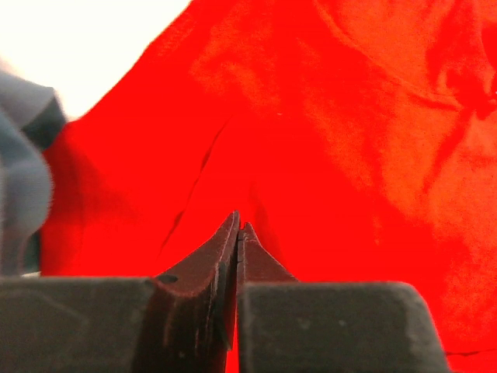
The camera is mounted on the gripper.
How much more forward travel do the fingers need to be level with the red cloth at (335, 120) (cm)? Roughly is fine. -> 9 centimeters
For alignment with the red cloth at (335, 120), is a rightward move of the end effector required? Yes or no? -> Yes
